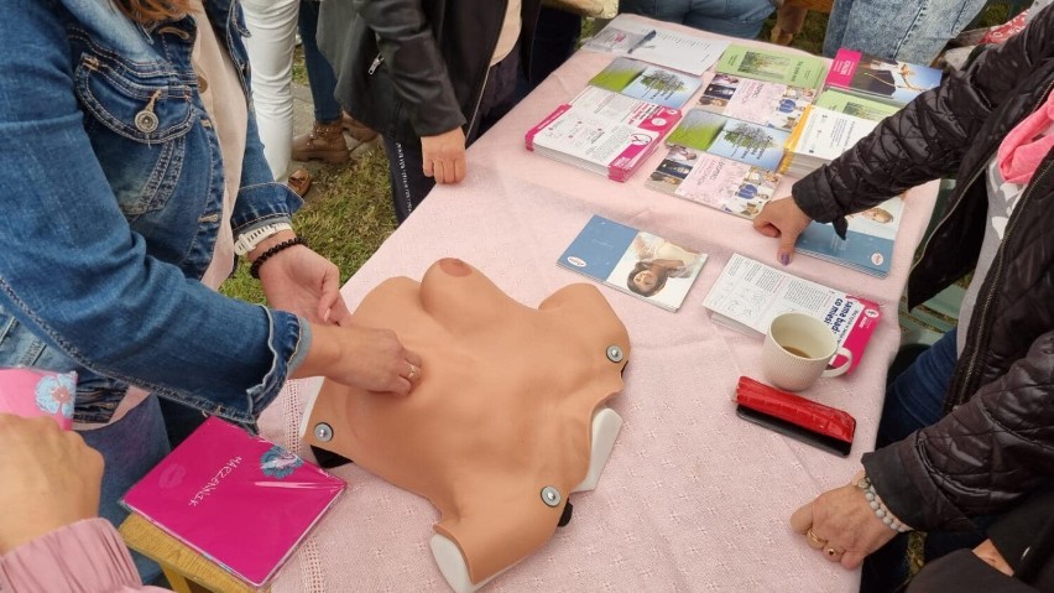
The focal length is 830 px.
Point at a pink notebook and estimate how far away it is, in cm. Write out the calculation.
Position in the image: (234, 499)
Opposite edges: (132, 487), (323, 511)
Span in pixels = sqrt((323 - 132)**2 + (511 - 487)**2) = 193 px
Actual span ~ 19.5 cm
Distance = focal length * actual span / span in pixels = 830 * 19.5 / 193 = 83.9 cm
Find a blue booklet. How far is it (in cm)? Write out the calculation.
Position in the image: (634, 261)
Opposite edges: (572, 243), (694, 280)
Span in pixels = sqrt((694 - 572)**2 + (280 - 243)**2) = 127 px
Actual span ~ 17.5 cm
Distance = focal length * actual span / span in pixels = 830 * 17.5 / 127 = 114.4 cm
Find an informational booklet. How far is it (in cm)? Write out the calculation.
Position in the image: (786, 295)
Opposite edges: (714, 285), (877, 326)
Span in pixels = sqrt((877 - 714)**2 + (326 - 285)**2) = 168 px
Actual span ~ 21.8 cm
Distance = focal length * actual span / span in pixels = 830 * 21.8 / 168 = 107.7 cm
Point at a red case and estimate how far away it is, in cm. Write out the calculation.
Position in the image: (796, 416)
Opposite edges: (736, 393), (851, 438)
Span in pixels = sqrt((851 - 736)**2 + (438 - 393)**2) = 123 px
Actual span ~ 14.0 cm
Distance = focal length * actual span / span in pixels = 830 * 14.0 / 123 = 94.5 cm
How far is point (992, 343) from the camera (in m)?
0.874
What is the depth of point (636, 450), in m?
0.923
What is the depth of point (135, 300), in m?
0.674
